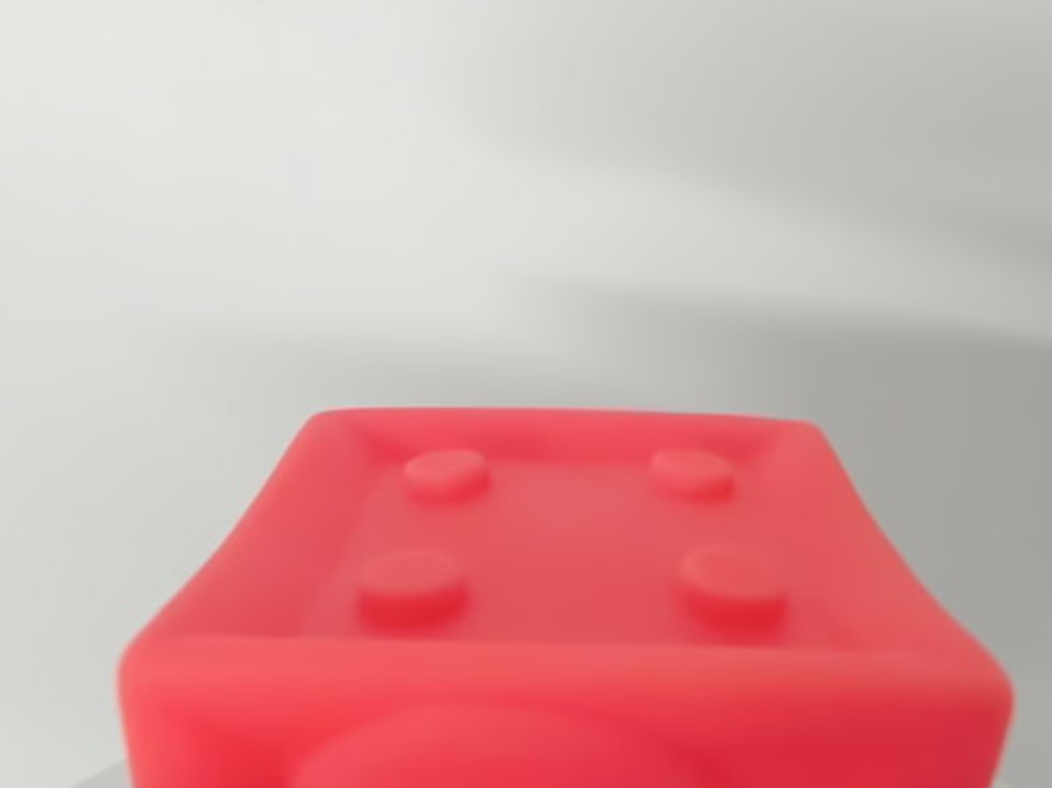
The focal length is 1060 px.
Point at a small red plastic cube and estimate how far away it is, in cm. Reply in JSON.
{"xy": [500, 665], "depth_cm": 6.7}
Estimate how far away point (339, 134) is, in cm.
19.2
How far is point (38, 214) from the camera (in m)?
0.196
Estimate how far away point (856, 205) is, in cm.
19.6
